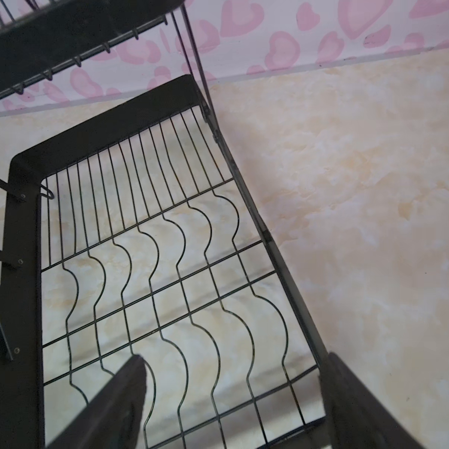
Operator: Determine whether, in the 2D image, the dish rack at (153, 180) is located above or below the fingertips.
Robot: above
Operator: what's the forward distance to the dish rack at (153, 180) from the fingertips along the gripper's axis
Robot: 29 centimetres
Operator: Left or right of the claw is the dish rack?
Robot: left
